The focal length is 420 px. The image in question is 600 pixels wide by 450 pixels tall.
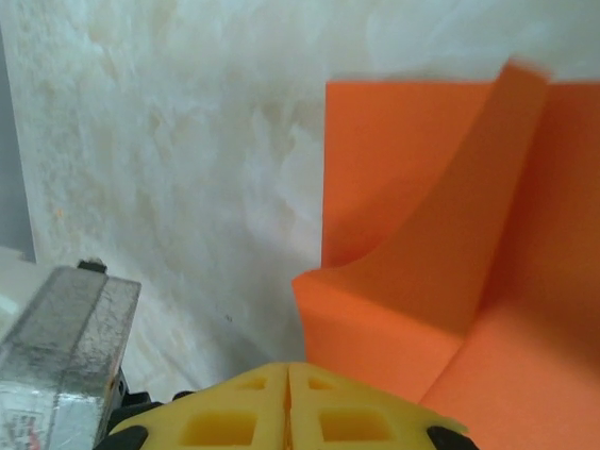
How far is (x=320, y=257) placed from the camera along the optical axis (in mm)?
148

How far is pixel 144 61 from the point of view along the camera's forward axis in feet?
0.703

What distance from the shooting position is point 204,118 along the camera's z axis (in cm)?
18.4

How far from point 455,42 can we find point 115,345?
0.107m

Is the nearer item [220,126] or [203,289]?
[220,126]

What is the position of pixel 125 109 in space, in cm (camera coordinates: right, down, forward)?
(-10.3, -6.8, 24.3)

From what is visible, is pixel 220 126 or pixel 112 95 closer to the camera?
pixel 220 126

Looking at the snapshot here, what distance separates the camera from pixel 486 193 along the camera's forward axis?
9.4 cm

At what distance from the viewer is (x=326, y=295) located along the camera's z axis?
0.436ft

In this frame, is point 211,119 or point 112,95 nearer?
point 211,119

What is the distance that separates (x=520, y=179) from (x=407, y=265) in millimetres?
33

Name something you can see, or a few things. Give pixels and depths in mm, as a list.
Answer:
- paper (479, 283): 97 mm

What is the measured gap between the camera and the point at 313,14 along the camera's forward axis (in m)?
0.130

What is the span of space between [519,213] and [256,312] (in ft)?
0.390

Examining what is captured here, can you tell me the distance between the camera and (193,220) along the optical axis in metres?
0.208

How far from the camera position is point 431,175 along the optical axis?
0.111 meters

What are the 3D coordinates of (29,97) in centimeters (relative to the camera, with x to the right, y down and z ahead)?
(-26.5, -12.5, 39.7)

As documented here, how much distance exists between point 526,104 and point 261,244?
0.357 ft
